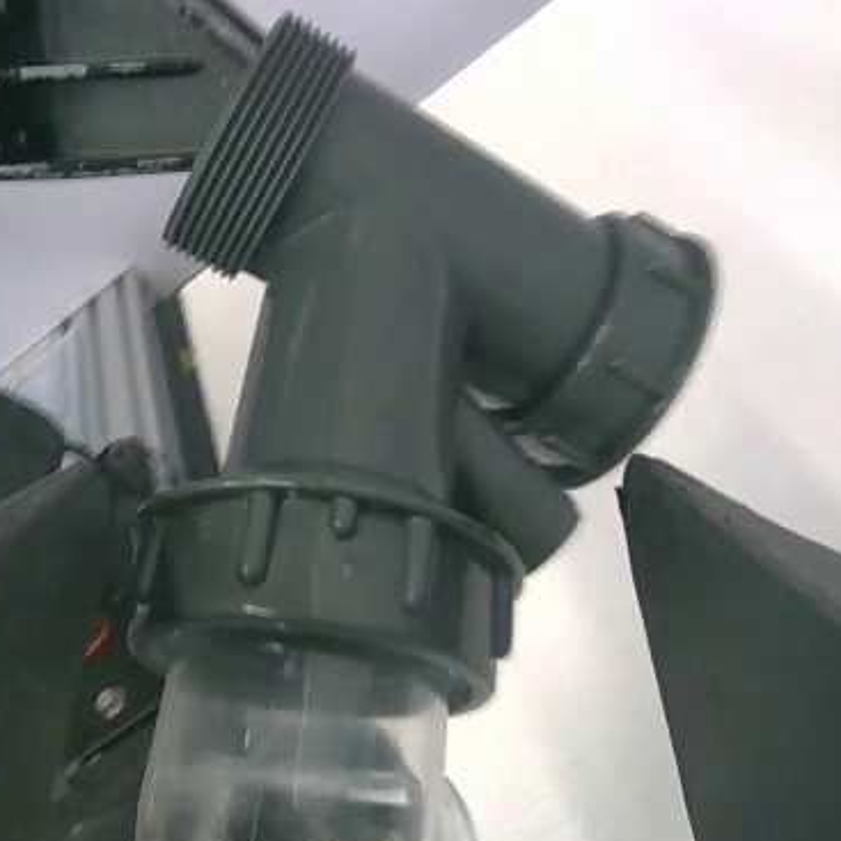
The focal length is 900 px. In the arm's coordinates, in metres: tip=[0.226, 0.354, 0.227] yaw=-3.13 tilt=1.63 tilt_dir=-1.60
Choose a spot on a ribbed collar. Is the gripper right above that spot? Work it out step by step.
Ribbed collar: at (321, 569)
Where the gripper would land: (370, 479)
Error right in the picture ≈ -0.001 m
Error up in the picture ≈ -0.022 m
Picture right, in the arm's axes = (cos(yaw), sin(yaw)) = (cos(-3.13), sin(-3.13)) = (-1.000, -0.012)
Picture up, in the arm's axes = (-sin(yaw), cos(yaw)) = (0.012, -1.000)
Move = error right × picture right + error up × picture up = -0.001 × (-1.000, -0.012) + (-0.022) × (0.012, -1.000) = (0.001, 0.022) m
Target = tip + move = (0.226, 0.354) + (0.001, 0.022) = (0.227, 0.376) m
Length of the move = √(0.001² + 0.022²) = 0.022 m
Lined up (within 0.02 m)? 0.022 ≥ 0.02, so no
